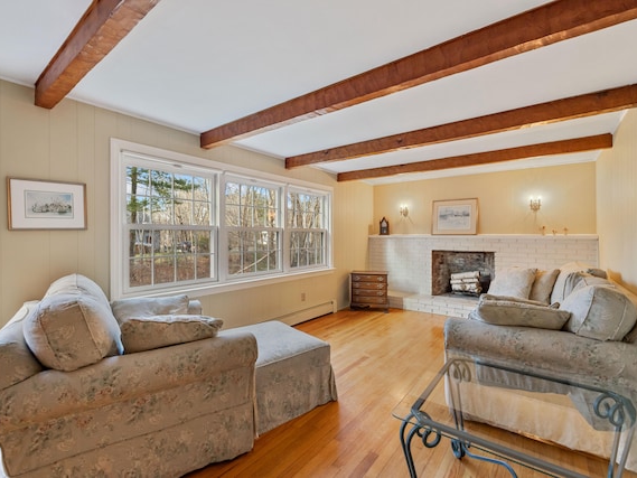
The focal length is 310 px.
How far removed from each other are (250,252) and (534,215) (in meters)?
4.17

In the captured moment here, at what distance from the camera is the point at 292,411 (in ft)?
6.94

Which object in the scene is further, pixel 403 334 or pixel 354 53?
pixel 403 334

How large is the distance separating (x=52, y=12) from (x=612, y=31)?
281 cm

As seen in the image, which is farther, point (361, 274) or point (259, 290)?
point (361, 274)

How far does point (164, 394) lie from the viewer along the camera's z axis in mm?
1537

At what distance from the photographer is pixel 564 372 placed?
1.73 m

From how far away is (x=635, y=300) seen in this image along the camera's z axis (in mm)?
1915

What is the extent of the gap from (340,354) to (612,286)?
2353 mm

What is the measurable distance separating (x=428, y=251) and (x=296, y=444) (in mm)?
4138

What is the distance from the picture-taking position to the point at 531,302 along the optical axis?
7.01ft

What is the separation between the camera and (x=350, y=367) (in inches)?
116

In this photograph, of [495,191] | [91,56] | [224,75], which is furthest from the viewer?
[495,191]

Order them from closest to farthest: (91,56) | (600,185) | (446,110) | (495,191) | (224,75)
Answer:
1. (91,56)
2. (224,75)
3. (446,110)
4. (600,185)
5. (495,191)

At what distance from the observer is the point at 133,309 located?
7.84 ft

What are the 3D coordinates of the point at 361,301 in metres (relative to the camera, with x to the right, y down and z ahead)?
(0.73, 1.06, 5.19)

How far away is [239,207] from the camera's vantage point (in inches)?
148

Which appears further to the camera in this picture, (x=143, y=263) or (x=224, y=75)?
(x=143, y=263)

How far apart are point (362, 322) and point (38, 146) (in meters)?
3.88

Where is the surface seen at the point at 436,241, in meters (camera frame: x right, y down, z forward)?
(2.02, 0.04, 5.21)

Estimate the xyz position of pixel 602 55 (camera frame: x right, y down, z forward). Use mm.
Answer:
(1698, -1095, 1785)

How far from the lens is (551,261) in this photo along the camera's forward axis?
4239 mm

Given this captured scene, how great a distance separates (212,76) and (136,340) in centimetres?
169
